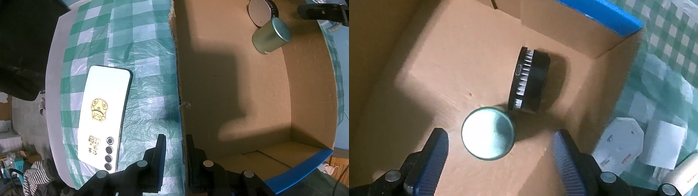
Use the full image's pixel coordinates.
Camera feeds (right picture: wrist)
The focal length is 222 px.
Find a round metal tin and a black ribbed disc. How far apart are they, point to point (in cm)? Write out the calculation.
Round metal tin: at (487, 133), depth ≈ 17.0 cm
Black ribbed disc: at (530, 79), depth ≈ 17.7 cm
Gap in the image plane ≈ 5.4 cm
Depth gap = 17.7 - 17.0 = 0.7 cm
Straight-line distance = √(gap in the image plane² + depth gap²) = √(5.4² + 0.7²) = 5.4 cm
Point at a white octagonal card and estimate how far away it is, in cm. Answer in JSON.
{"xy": [620, 144], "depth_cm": 19.7}
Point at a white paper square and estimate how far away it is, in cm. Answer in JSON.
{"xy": [665, 144], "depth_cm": 18.5}
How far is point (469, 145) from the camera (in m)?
0.170
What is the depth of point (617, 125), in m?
0.201
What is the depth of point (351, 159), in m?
0.243
